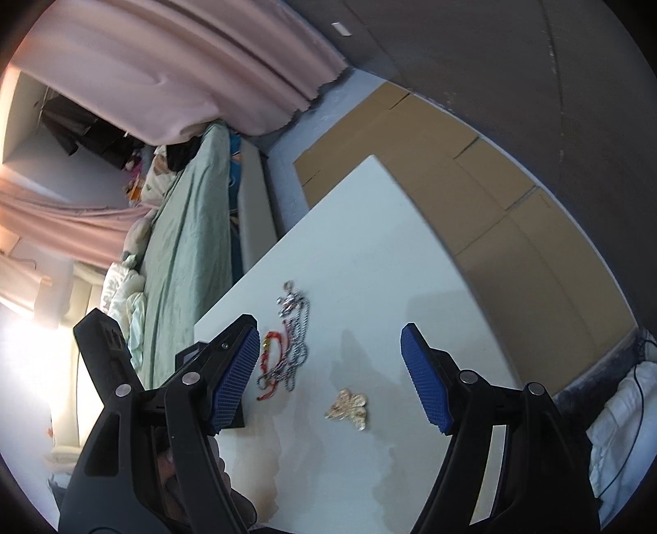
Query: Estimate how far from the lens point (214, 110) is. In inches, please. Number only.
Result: 45.0
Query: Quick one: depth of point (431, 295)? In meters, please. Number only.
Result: 0.176
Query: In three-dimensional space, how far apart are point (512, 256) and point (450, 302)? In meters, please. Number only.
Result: 0.489
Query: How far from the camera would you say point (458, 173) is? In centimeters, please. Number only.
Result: 65.3
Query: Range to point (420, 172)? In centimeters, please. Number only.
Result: 74.7
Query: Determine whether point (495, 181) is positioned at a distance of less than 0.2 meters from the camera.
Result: no
